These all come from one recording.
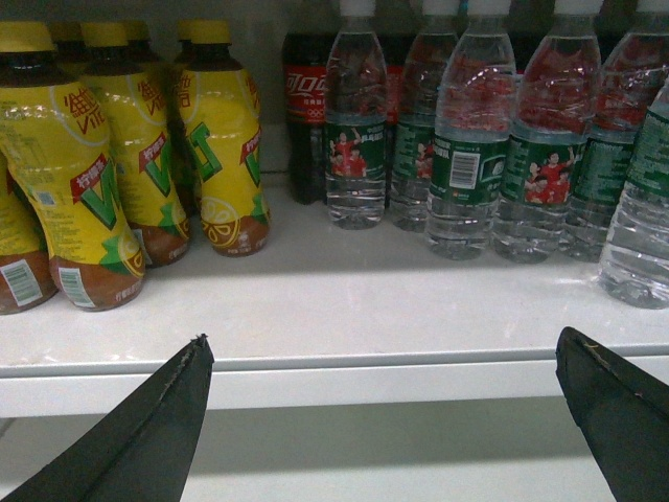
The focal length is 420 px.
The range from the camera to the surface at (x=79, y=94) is two hundred seventy-two millimetres.
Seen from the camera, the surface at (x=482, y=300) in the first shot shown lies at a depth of three hundred fifty-three millimetres.
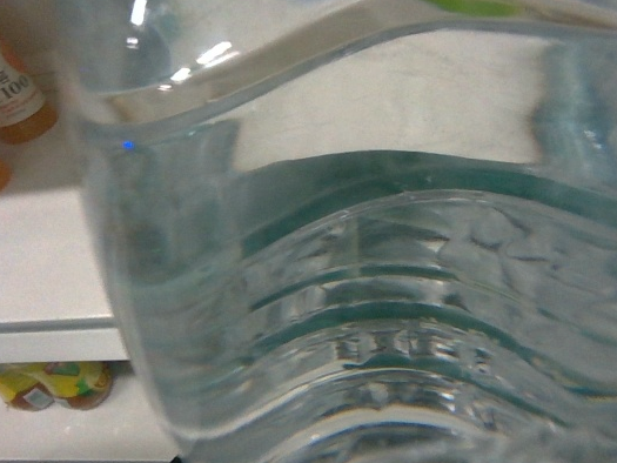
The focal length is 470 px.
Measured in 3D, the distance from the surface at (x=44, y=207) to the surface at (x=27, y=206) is twenty millimetres.
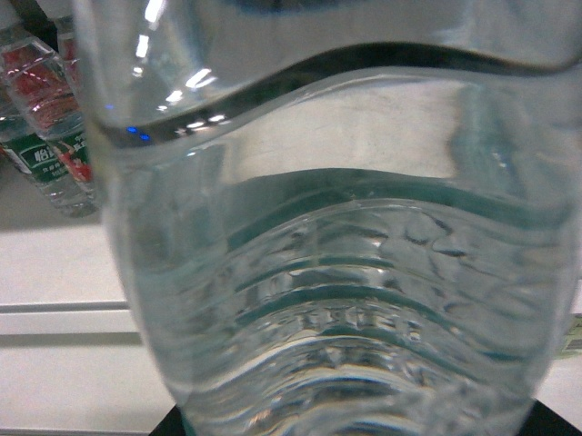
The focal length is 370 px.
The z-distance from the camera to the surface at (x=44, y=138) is three hundred forty-eight millimetres.
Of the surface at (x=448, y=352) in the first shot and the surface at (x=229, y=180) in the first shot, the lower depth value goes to the surface at (x=448, y=352) in the first shot.
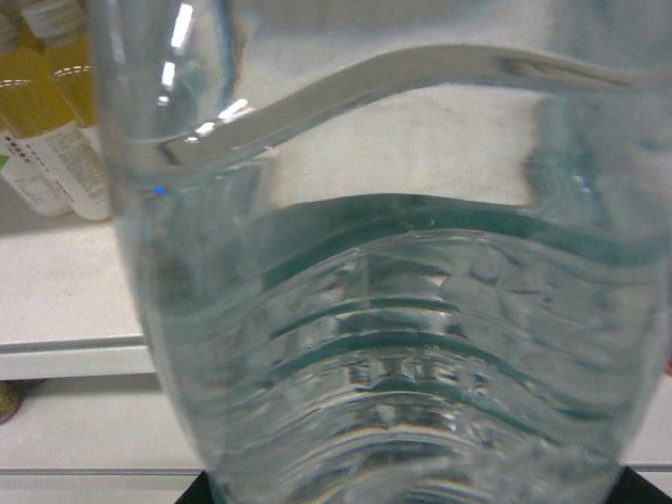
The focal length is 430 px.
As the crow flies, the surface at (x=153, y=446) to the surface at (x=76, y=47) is four hundred eighty-nine millimetres.
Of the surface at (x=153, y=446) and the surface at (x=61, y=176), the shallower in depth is the surface at (x=61, y=176).
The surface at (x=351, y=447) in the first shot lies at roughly five hundred twelve millimetres from the camera.
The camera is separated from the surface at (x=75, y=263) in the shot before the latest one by three hundred ninety millimetres.
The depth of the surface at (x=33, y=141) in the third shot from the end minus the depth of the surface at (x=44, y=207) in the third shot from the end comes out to eighty-six millimetres.
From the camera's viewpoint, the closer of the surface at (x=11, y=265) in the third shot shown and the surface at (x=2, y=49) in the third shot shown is the surface at (x=2, y=49) in the third shot shown.
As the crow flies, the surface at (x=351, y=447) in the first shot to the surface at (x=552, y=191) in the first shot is three hundred sixty-seven millimetres.
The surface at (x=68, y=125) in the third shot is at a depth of three hundred thirty-seven millimetres.
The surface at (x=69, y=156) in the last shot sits three hundred eighty-four millimetres from the camera.
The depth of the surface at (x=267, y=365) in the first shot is two hundred ninety-six millimetres.
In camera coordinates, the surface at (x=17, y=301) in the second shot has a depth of three hundred fifty-three millimetres.
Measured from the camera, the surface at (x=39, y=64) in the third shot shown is three hundred nine millimetres away.
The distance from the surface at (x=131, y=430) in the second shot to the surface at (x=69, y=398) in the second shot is eighty-two millimetres.
